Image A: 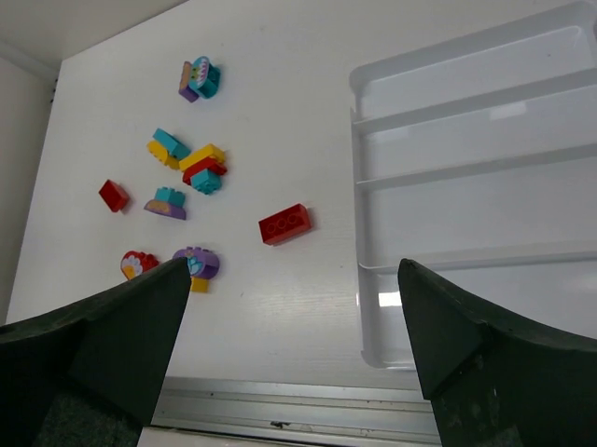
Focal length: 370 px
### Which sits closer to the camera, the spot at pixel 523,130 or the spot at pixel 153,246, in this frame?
The spot at pixel 523,130

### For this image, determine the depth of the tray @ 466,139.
0.419 meters

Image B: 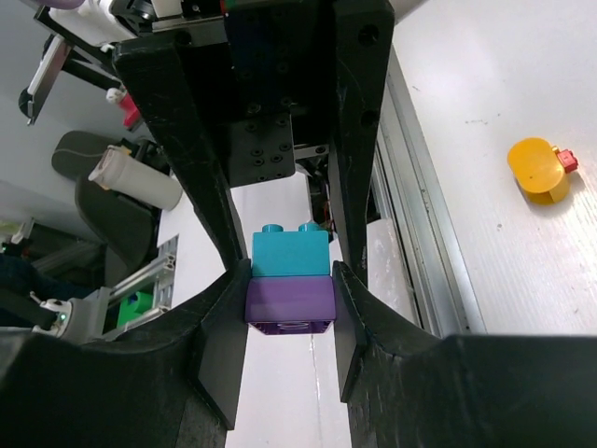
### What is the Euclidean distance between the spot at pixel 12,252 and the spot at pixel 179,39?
2.910 meters

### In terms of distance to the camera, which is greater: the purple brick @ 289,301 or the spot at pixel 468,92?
The spot at pixel 468,92

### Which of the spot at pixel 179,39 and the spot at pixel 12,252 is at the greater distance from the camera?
The spot at pixel 12,252

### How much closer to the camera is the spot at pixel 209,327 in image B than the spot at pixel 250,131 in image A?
0.483 meters

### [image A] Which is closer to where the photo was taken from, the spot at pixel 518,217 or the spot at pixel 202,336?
The spot at pixel 518,217

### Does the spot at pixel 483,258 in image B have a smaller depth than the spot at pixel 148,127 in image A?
Yes

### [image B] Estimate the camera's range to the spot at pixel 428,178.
0.460 meters

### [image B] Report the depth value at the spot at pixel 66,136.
2.473 meters

